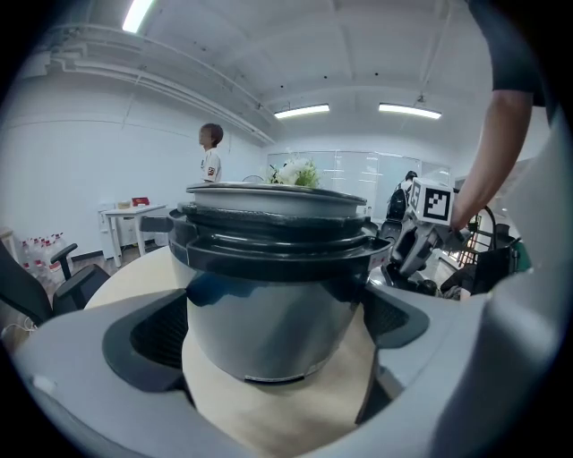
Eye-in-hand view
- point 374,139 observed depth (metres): 2.8
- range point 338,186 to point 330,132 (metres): 1.6
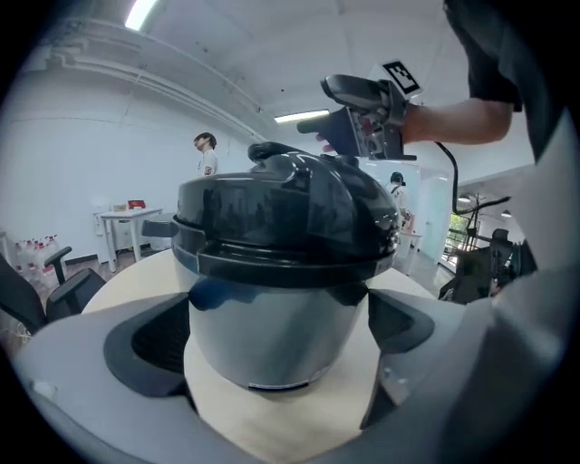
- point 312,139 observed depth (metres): 3.5
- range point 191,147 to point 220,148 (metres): 0.8
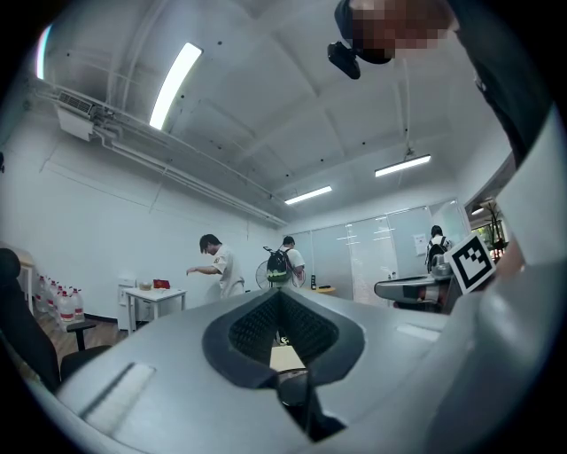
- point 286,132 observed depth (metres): 2.5
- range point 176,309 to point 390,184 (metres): 5.9
